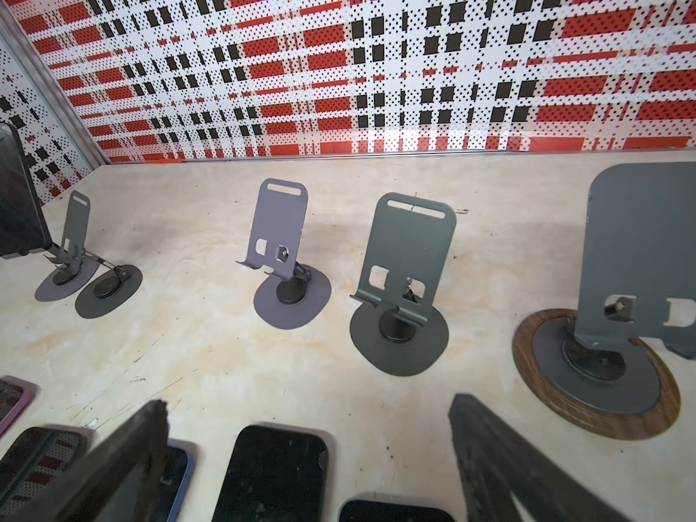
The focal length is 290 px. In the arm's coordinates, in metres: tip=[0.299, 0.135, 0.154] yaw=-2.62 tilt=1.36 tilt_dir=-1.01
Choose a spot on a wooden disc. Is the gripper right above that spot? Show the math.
Wooden disc: pixel (641, 426)
Spot straight below the gripper: below the picture
Gap right in the picture ~ 0.193 m
Gap up in the picture ~ 0.037 m
Picture right, in the arm's axes = (cos(yaw), sin(yaw)) = (cos(-2.62), sin(-2.62)) = (-0.867, -0.498)
Picture up, in the arm's axes = (-sin(yaw), cos(yaw)) = (0.498, -0.867)
Move = gap right * picture right + gap up * picture up = 0.193 * (-0.867, -0.498) + 0.037 * (0.498, -0.867) = (-0.149, -0.128) m
Target = tip + move = (0.299, 0.135) + (-0.149, -0.128) = (0.150, 0.007) m
Length of the move = sqrt((-0.149)**2 + (-0.128)**2) = 0.196 m
Lined up (within 0.02 m)? 0.196 >= 0.02, so no
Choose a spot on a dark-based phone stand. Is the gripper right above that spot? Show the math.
Dark-based phone stand: pixel (293, 294)
Spot straight below the gripper: below the picture
Gap right in the picture ~ -0.036 m
Gap up in the picture ~ 0.180 m
Picture right, in the arm's axes = (cos(yaw), sin(yaw)) = (cos(-2.62), sin(-2.62)) = (-0.867, -0.498)
Picture up, in the arm's axes = (-sin(yaw), cos(yaw)) = (0.498, -0.867)
Move = gap right * picture right + gap up * picture up = -0.036 * (-0.867, -0.498) + 0.180 * (0.498, -0.867) = (0.121, -0.138) m
Target = tip + move = (0.299, 0.135) + (0.121, -0.138) = (0.420, -0.003) m
Length of the move = sqrt(0.121**2 + (-0.138)**2) = 0.184 m
Lined up (within 0.02 m)? 0.184 >= 0.02, so no
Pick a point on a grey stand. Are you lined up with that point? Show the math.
Grey stand: pixel (653, 245)
Spot straight below the gripper: below the picture
Gap right in the picture ~ 0.191 m
Gap up in the picture ~ 0.086 m
Picture right, in the arm's axes = (cos(yaw), sin(yaw)) = (cos(-2.62), sin(-2.62)) = (-0.867, -0.498)
Picture up, in the arm's axes = (-sin(yaw), cos(yaw)) = (0.498, -0.867)
Move = gap right * picture right + gap up * picture up = 0.191 * (-0.867, -0.498) + 0.086 * (0.498, -0.867) = (-0.123, -0.170) m
Target = tip + move = (0.299, 0.135) + (-0.123, -0.170) = (0.176, -0.035) m
Length of the move = sqrt((-0.123)**2 + (-0.170)**2) = 0.210 m
Lined up (within 0.02 m)? 0.210 >= 0.02, so no
